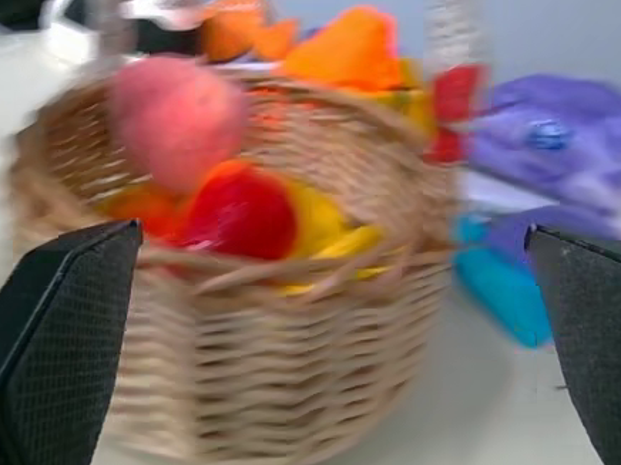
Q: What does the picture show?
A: A wicker basket holding colourful fruit-like items sits on a pale surface between two dark gripper fingers, with purple, teal and orange objects behind and beside it.
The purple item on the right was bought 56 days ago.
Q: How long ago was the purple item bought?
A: The purple item was bought 56 days ago.
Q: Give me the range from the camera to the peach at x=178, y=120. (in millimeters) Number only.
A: 282
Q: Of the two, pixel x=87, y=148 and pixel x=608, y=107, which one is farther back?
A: pixel x=608, y=107
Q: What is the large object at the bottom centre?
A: a wicker basket
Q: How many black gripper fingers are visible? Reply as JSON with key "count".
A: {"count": 2}
